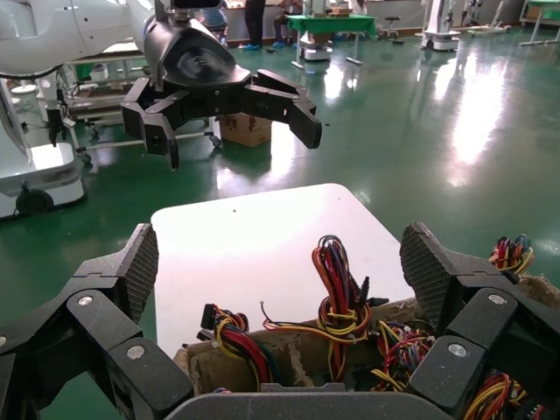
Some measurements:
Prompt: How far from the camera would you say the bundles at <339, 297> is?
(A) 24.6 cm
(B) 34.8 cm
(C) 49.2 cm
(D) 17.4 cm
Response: (B)

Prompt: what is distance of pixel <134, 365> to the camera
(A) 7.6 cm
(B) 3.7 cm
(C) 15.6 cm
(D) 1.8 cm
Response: (A)

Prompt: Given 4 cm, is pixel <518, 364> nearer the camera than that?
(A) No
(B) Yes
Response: (A)

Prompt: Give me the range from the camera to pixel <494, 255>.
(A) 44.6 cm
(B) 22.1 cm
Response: (A)

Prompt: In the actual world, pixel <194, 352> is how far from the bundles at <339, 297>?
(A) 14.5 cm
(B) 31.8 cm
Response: (A)

